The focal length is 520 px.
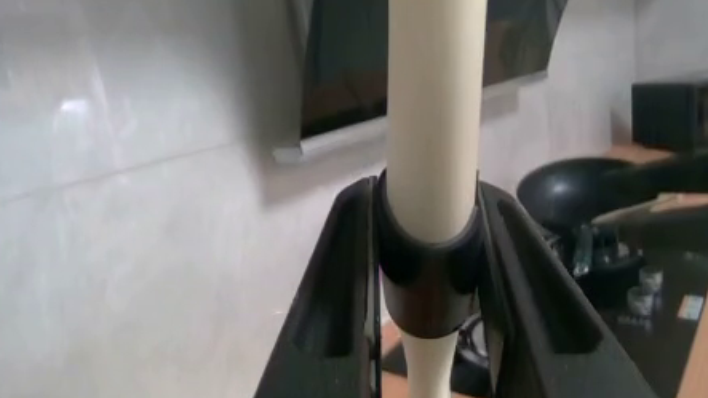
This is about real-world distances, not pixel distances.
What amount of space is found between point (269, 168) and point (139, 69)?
0.222 meters

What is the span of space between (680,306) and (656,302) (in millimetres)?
39

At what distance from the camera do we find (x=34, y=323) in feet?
1.806

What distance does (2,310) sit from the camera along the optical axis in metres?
0.528

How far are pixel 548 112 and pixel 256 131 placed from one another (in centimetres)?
100.1

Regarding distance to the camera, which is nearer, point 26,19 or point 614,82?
point 26,19

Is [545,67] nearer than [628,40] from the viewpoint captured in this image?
Yes

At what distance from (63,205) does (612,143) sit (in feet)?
6.160

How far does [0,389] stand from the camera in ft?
1.740

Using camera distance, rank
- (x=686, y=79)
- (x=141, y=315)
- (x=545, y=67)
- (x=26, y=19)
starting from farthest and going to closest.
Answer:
1. (x=686, y=79)
2. (x=545, y=67)
3. (x=141, y=315)
4. (x=26, y=19)

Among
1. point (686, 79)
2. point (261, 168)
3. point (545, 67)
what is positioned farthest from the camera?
point (686, 79)

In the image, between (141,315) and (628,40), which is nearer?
(141,315)

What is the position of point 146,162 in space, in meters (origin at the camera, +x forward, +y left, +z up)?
(0.634, 0.244, 0.043)

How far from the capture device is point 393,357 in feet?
2.746

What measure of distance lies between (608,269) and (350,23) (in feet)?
2.049

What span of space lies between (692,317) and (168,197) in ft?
2.762

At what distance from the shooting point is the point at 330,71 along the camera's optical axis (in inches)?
26.30

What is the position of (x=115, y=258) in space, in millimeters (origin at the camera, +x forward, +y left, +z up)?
(611, 271, -68)

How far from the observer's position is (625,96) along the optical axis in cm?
200.4

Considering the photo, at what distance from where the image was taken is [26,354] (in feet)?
1.790

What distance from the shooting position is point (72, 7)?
1.860ft

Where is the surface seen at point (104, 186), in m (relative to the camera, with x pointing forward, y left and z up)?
(0.598, 0.276, 0.014)

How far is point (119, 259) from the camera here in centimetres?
61.4
